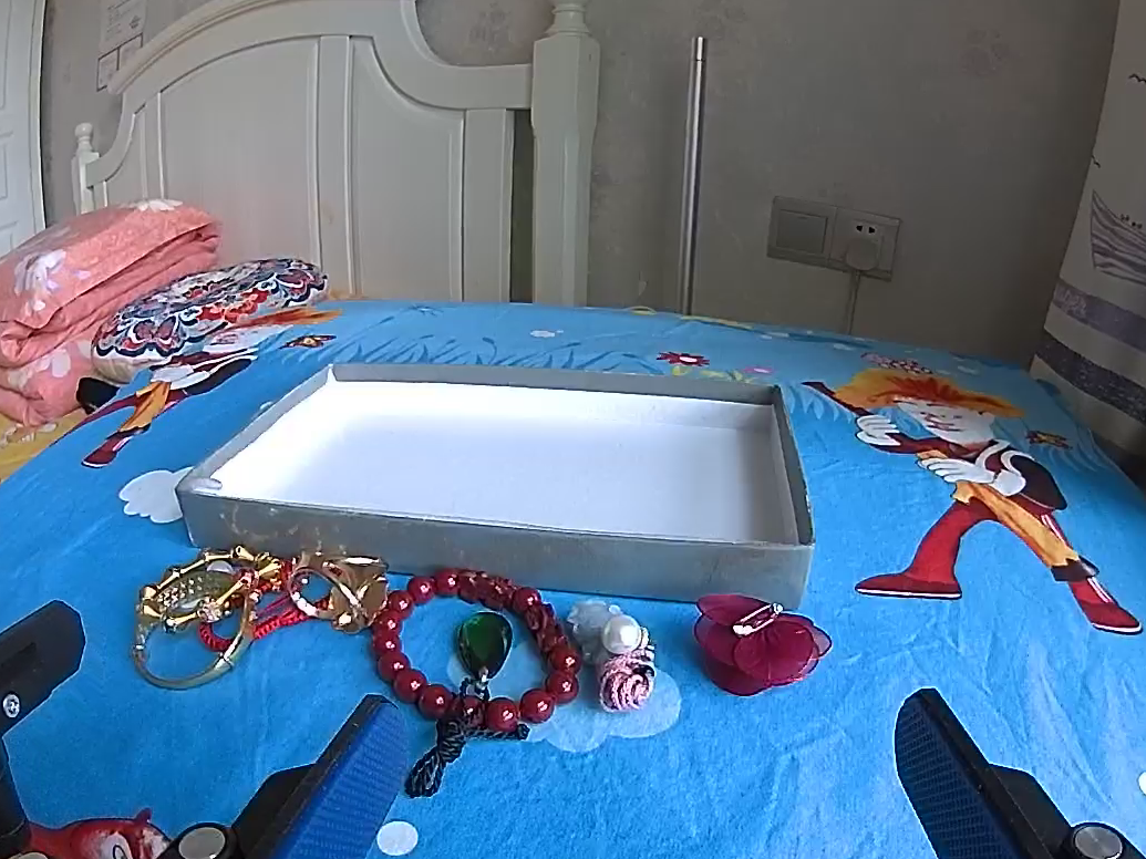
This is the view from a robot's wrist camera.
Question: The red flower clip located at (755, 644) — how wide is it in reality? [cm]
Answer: Somewhere near 4.4cm.

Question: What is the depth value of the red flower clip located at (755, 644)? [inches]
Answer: I'd estimate 9.2in.

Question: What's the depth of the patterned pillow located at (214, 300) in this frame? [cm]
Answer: Somewhere near 74.5cm.

